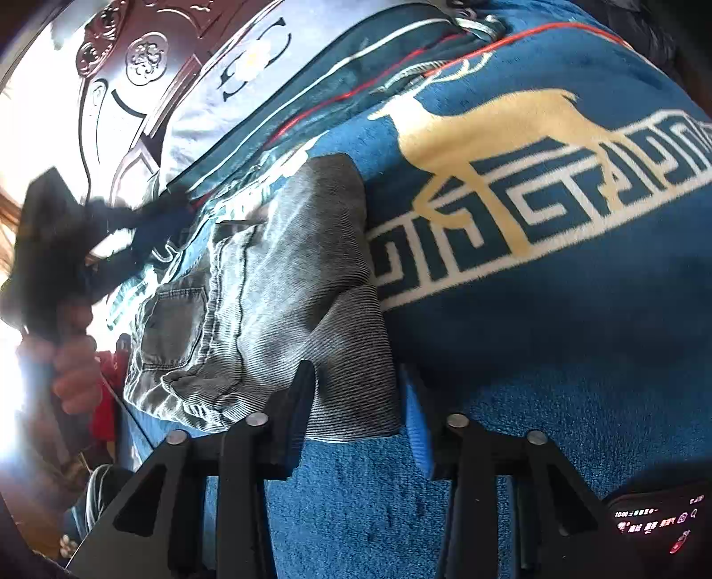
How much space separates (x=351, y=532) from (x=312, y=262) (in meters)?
0.146

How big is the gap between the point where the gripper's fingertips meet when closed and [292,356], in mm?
35

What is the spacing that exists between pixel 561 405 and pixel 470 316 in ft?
0.194

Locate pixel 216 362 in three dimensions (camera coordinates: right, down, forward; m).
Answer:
(-0.104, 0.050, 0.184)

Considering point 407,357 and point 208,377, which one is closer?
point 407,357

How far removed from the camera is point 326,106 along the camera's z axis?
0.925ft

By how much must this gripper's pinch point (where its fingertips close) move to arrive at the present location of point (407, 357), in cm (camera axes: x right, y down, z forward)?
(2.5, -0.7, 0.0)

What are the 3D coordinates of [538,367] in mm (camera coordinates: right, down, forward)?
(75, 29, 90)

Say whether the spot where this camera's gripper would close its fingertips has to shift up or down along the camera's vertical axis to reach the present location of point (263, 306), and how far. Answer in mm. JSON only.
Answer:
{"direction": "up", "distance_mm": 31}

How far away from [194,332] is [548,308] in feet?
1.002

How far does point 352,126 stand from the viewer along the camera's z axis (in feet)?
0.795

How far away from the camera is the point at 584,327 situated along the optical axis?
82mm

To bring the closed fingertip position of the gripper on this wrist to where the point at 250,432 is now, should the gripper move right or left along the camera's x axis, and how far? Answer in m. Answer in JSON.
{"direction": "left", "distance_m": 0.032}

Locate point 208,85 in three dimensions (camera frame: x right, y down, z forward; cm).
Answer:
(-28.4, -41.4, 35.7)

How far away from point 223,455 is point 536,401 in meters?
0.112

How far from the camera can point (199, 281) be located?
11.80 inches

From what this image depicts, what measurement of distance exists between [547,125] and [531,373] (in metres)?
0.151

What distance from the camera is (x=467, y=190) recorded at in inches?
5.60

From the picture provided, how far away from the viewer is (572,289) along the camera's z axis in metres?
0.090

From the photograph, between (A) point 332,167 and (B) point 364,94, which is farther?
(B) point 364,94

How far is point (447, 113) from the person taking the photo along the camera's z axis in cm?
16.7

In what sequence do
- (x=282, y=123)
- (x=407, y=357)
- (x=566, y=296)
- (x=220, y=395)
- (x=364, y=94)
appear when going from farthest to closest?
(x=282, y=123) → (x=364, y=94) → (x=220, y=395) → (x=407, y=357) → (x=566, y=296)

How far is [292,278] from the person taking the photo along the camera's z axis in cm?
15.5

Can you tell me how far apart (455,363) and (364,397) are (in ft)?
0.140

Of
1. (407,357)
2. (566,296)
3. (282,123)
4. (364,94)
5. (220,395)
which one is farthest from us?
(282,123)

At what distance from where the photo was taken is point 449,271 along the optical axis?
0.134 m
